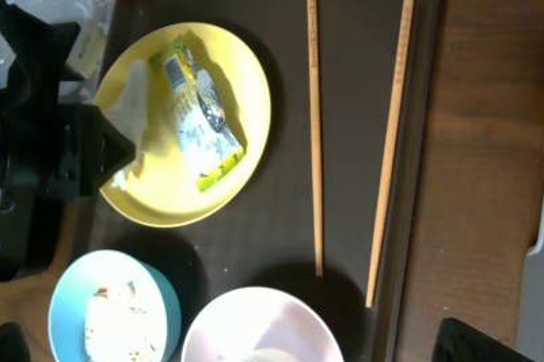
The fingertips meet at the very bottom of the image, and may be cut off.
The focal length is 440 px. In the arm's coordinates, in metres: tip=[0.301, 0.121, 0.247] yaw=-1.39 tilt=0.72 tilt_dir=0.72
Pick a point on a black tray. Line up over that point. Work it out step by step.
Black tray: pixel (246, 247)
Going straight down, the gripper lands at: (364, 301)
Gap right in the picture ≈ -0.092 m
Gap up in the picture ≈ 0.041 m
Picture right, in the arm's axes = (cos(yaw), sin(yaw)) = (cos(-1.39), sin(-1.39)) = (0.180, -0.984)
Picture up, in the arm's axes = (-sin(yaw), cos(yaw)) = (0.984, 0.180)
Move = gap right * picture right + gap up * picture up = -0.092 * (0.180, -0.984) + 0.041 * (0.984, 0.180) = (0.024, 0.098) m
Target = tip + move = (0.301, 0.121) + (0.024, 0.098) = (0.325, 0.219) m
Distance to move = sqrt(0.024^2 + 0.098^2) = 0.101 m
Already lined up (within 0.02 m)? 0.101 >= 0.02, so no
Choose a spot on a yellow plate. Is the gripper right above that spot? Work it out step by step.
Yellow plate: pixel (162, 201)
Going straight down, the gripper lands at: (364, 301)
Gap right in the picture ≈ -0.173 m
Gap up in the picture ≈ 0.084 m
Picture right, in the arm's axes = (cos(yaw), sin(yaw)) = (cos(-1.39), sin(-1.39)) = (0.180, -0.984)
Picture up, in the arm's axes = (-sin(yaw), cos(yaw)) = (0.984, 0.180)
Move = gap right * picture right + gap up * picture up = -0.173 * (0.180, -0.984) + 0.084 * (0.984, 0.180) = (0.052, 0.185) m
Target = tip + move = (0.301, 0.121) + (0.052, 0.185) = (0.353, 0.306) m
Distance to move = sqrt(0.052^2 + 0.185^2) = 0.192 m
Lined up (within 0.02 m)? 0.192 >= 0.02, so no
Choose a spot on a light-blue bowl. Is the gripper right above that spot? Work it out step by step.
Light-blue bowl: pixel (105, 267)
Going straight down, the gripper lands at: (364, 301)
Gap right in the picture ≈ -0.220 m
Gap up in the picture ≈ 0.024 m
Picture right, in the arm's axes = (cos(yaw), sin(yaw)) = (cos(-1.39), sin(-1.39)) = (0.180, -0.984)
Picture up, in the arm's axes = (-sin(yaw), cos(yaw)) = (0.984, 0.180)
Move = gap right * picture right + gap up * picture up = -0.220 * (0.180, -0.984) + 0.024 * (0.984, 0.180) = (-0.016, 0.221) m
Target = tip + move = (0.301, 0.121) + (-0.016, 0.221) = (0.285, 0.342) m
Distance to move = sqrt((-0.016)^2 + 0.221^2) = 0.222 m
Lined up (within 0.02 m)? 0.222 >= 0.02, so no
